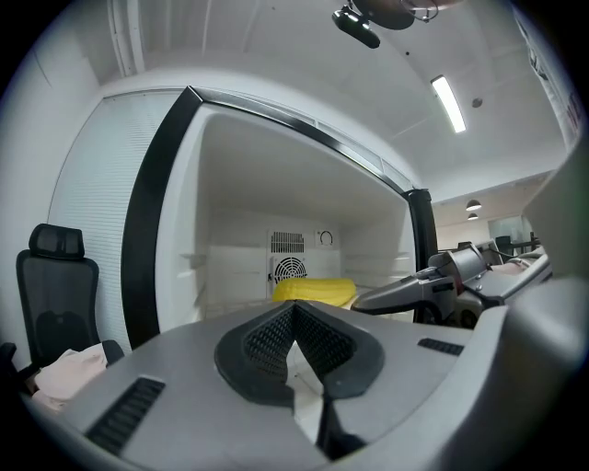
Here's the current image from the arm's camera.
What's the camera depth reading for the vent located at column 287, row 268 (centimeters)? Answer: Roughly 30.6 cm.
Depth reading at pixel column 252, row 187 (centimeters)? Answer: Approximately 17.4 cm.
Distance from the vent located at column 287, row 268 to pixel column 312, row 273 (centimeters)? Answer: Looks like 7.3 cm.
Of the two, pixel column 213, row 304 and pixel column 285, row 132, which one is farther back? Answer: Pixel column 213, row 304, it's more distant.
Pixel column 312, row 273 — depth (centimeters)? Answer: It's 33.9 cm away.
